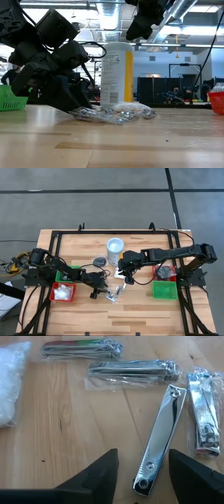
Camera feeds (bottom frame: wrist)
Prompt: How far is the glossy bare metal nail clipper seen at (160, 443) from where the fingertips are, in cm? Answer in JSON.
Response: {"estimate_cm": 1.3}

